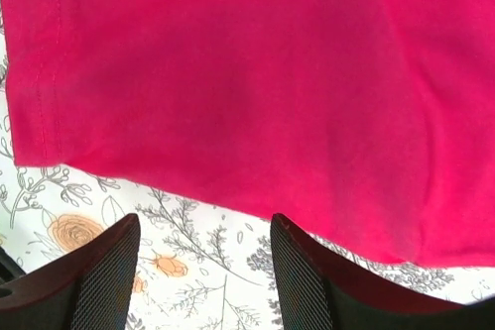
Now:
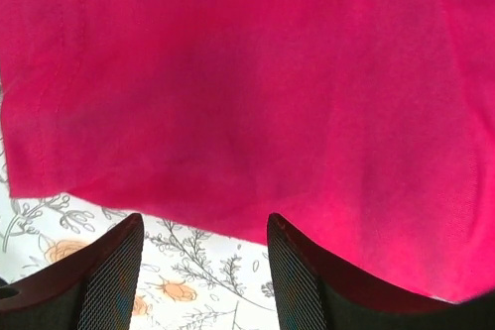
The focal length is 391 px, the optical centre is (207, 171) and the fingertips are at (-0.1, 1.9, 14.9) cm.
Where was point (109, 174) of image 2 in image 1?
[103, 145]
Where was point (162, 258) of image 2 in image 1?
[154, 230]
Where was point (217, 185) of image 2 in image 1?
[200, 153]
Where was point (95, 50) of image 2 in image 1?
[88, 26]
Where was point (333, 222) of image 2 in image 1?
[306, 188]
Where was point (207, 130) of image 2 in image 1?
[188, 100]
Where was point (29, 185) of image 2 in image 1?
[31, 153]
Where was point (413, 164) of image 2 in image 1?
[368, 127]
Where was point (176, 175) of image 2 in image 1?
[163, 145]
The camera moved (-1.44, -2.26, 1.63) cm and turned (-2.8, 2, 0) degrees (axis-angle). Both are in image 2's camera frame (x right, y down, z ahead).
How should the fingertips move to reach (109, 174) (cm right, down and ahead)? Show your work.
In image 1: (103, 145)
Lens distortion: small
Corrected for the turn = (103, 145) rotated by (2.8, -2, 0) degrees = (88, 125)
Disparity in y = 125 - 174 = -49 px
Pixels from centre = 125 - 171 = -46 px
Depth = (focal length × move down - pixels from centre × move ahead) / disparity = (391 × (-2.26) - (-46) × 1.63) / (-49) = (-883.66 - (-74.98)) / (-49) = -808.68 / (-49) = 16.5 cm
Right of the camera = (x - centre x) × depth / focal length = (109 - 207) × 16.5 / 391 = -4.1 cm
Down from the camera = (y - centre y) × depth / focal length = (174 - 171) × 16.5 / 391 = 0.1 cm
Offset = (right, down, depth) - fingertips = (-4.1, 0.1, 16.5) - (-0.1, 1.9, 14.9) = (-4.0, -1.8, 1.6) cm
Would closing now pinch that exact spot? no
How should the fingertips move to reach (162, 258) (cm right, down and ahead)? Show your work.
In image 1: (154, 230)
Lens distortion: small
Corrected for the turn = (154, 230) rotated by (2.8, -2, 0) degrees = (140, 211)
Disparity in y = 211 - 258 = -47 px
Pixels from centre = 211 - 171 = 40 px
Depth = (focal length × move down - pixels from centre × move ahead) / disparity = (391 × (-2.26) - 40 × 1.63) / (-47) = (-883.66 - 65.2) / (-47) = -948.86 / (-47) = 20.2 cm
Right of the camera = (x - centre x) × depth / focal length = (162 - 207) × 20.2 / 391 = -2.3 cm
Down from the camera = (y - centre y) × depth / focal length = (258 - 171) × 20.2 / 391 = 4.5 cm
Offset = (right, down, depth) - fingertips = (-2.3, 4.5, 20.2) - (-0.1, 1.9, 14.9) = (-2.2, 2.6, 5.3) cm
Would closing now pinch that exact spot? no
